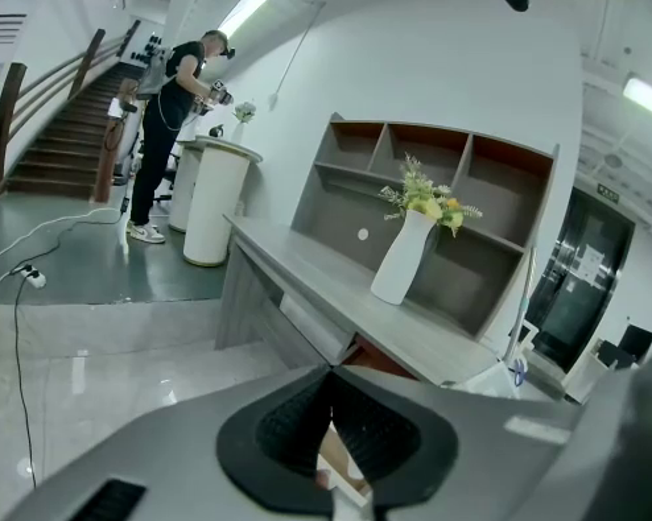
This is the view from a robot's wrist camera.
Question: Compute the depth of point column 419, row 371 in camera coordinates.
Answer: Roughly 25.6 cm.

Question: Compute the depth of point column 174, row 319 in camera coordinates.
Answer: Roughly 77.8 cm.

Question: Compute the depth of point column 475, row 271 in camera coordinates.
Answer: Roughly 54.5 cm.

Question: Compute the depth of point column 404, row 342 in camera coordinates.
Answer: Roughly 32.6 cm.

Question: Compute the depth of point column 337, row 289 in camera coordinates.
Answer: Roughly 44.6 cm.

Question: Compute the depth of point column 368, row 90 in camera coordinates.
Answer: Roughly 83.8 cm.

